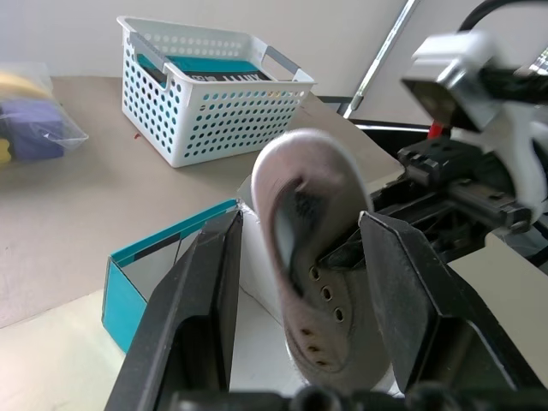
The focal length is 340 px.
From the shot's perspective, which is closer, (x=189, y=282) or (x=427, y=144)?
(x=189, y=282)

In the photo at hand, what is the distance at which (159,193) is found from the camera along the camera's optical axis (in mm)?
423

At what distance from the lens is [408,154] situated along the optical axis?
0.177 meters

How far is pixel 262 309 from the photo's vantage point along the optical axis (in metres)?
0.350

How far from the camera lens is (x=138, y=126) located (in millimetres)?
495

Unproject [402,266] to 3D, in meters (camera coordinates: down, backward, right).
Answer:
(0.013, -0.073, 0.028)

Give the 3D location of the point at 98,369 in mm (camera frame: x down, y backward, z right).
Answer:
(125, -256, -134)

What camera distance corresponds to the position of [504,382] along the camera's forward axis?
0.192 ft

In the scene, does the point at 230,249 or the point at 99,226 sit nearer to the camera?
the point at 230,249

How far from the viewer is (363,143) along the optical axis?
0.763 m

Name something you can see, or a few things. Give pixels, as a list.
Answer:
- shoe (312, 248)

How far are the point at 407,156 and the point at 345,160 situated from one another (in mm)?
56

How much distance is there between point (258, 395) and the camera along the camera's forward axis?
5.3 centimetres

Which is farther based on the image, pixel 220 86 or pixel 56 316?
pixel 220 86

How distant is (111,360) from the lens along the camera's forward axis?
264 mm

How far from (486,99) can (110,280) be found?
255mm

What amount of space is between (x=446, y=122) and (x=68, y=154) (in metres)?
0.421
